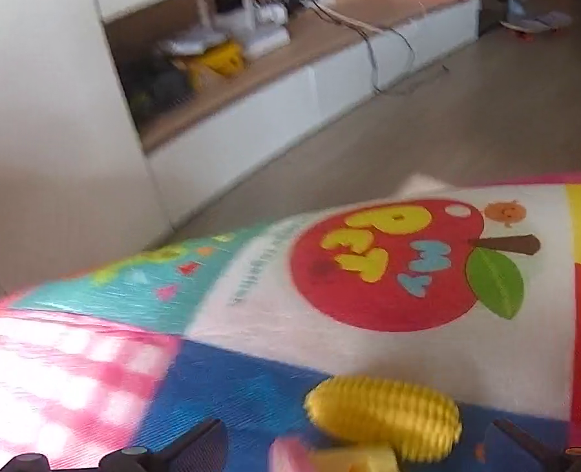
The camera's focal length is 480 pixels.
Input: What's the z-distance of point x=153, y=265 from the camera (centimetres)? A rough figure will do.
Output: The camera is 30 cm from point x=153, y=265.
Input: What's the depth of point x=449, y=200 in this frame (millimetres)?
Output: About 305 mm.
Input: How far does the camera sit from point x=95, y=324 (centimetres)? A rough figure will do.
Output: Somewhere near 26 cm.
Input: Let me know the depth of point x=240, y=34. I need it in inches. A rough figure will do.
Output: Estimated at 54 in.
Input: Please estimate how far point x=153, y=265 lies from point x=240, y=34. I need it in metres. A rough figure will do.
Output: About 1.25 m, straight-line.
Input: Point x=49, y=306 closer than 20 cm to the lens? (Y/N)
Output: N.
